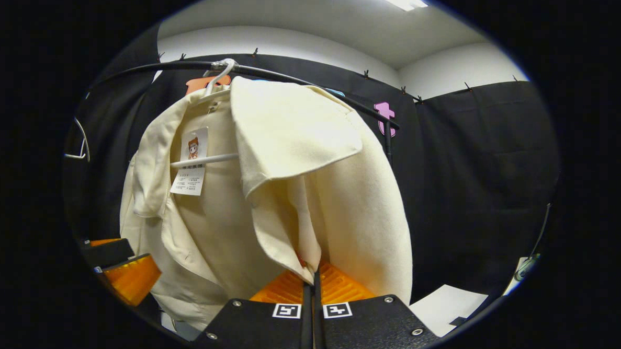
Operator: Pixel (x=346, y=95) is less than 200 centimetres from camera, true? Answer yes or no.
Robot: yes
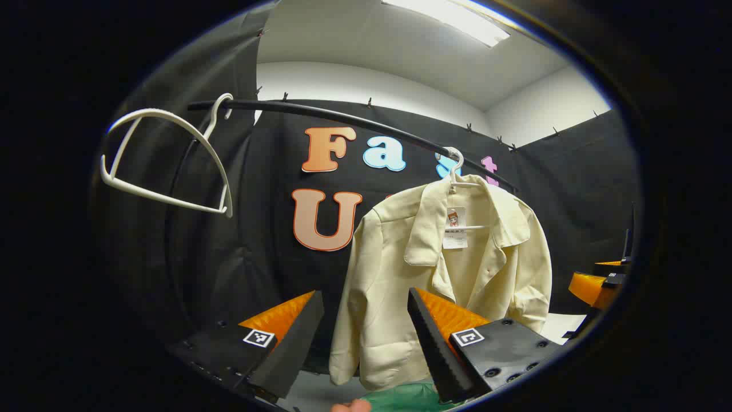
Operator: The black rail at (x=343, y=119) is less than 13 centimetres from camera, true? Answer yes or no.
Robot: no
